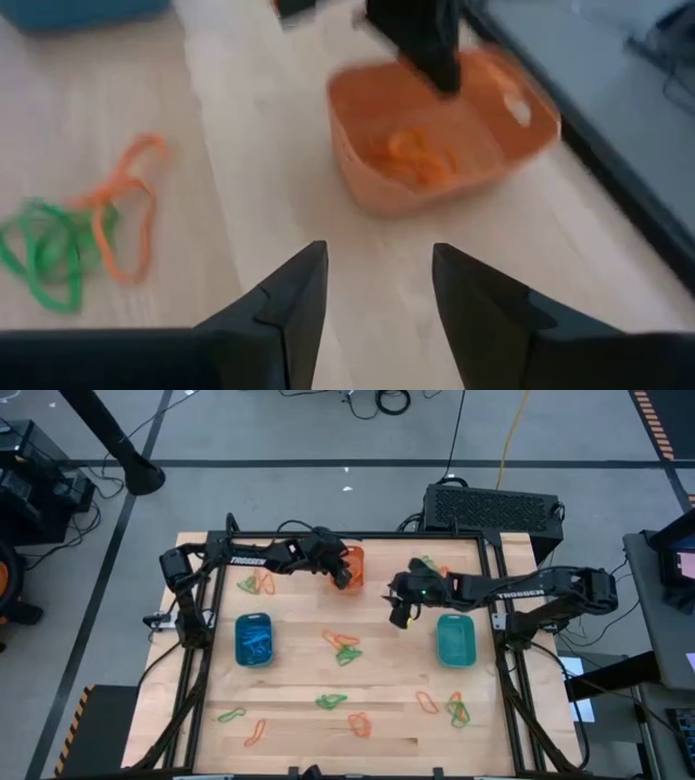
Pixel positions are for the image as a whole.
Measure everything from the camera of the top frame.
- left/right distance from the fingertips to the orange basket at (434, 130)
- Right: 63 millimetres.
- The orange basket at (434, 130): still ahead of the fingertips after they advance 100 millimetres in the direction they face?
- Yes.
